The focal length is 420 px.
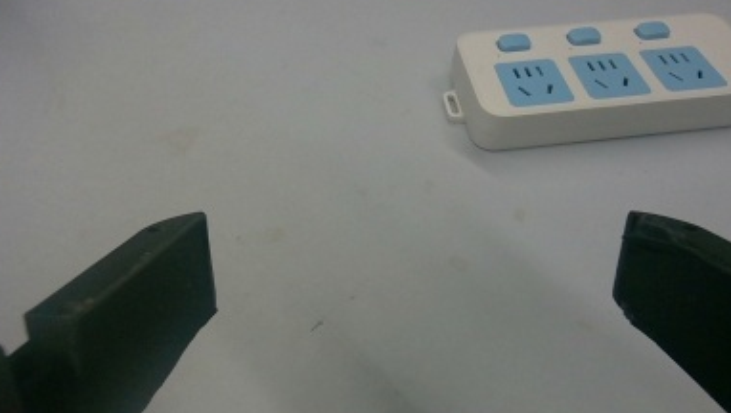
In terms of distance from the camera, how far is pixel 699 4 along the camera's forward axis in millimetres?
300

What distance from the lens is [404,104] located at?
251mm

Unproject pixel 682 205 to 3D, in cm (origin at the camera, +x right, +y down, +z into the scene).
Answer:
(16.2, -0.1, 20.7)

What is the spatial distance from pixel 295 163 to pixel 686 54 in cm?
22.6

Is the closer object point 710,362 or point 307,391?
point 710,362

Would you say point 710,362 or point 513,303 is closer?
point 710,362

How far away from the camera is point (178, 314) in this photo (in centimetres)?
7.9

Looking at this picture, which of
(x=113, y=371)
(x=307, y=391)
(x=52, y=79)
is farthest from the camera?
(x=52, y=79)

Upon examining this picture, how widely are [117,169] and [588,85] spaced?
25.7 cm

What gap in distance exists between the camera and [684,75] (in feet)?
0.709

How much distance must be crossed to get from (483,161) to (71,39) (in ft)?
0.967

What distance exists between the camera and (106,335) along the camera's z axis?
6.3 cm

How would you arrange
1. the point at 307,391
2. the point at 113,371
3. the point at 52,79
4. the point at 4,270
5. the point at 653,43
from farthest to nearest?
the point at 52,79 → the point at 653,43 → the point at 4,270 → the point at 307,391 → the point at 113,371

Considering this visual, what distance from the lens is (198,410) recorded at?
163mm

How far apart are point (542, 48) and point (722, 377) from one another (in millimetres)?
205

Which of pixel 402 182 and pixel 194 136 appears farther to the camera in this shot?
pixel 194 136

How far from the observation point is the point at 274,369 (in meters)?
0.170

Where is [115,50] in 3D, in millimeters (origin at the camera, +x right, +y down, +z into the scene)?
(-171, -107, 286)

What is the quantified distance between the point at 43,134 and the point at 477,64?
25.3 cm

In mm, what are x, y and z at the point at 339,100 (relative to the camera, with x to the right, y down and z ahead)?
(-16, -65, 254)

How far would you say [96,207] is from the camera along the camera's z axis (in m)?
0.216

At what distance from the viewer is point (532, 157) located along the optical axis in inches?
8.91
